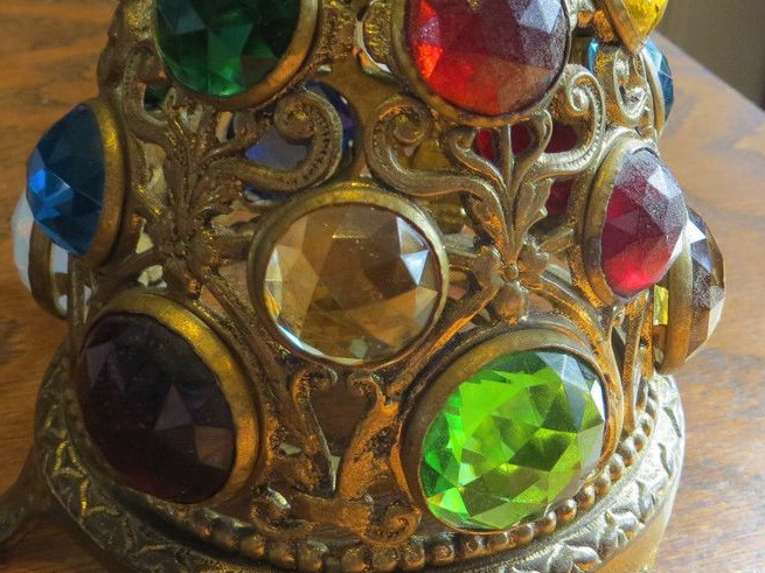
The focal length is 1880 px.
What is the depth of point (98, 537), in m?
0.281
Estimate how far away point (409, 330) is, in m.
0.249
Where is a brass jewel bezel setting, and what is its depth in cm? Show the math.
Position in the image: (218, 369)
Edge pixels: (146, 292), (249, 481)
Size in the image = √((249 − 146)² + (481 − 292)²) = 215 px
Physical size ≈ 2.9 cm
Distance = focal length × physical size ÷ size in the image = 1880 × 2.9 ÷ 215 = 25.4 cm
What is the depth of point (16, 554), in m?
0.305
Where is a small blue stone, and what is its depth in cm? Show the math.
Position in the image: (68, 180)
Edge pixels: (65, 251), (75, 107)
Size in the image = √((75 − 65)² + (251 − 107)²) = 144 px
Physical size ≈ 2.1 cm
Distance = focal length × physical size ÷ size in the image = 1880 × 2.1 ÷ 144 = 27.4 cm
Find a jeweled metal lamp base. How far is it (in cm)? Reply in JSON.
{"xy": [370, 245], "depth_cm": 24.5}
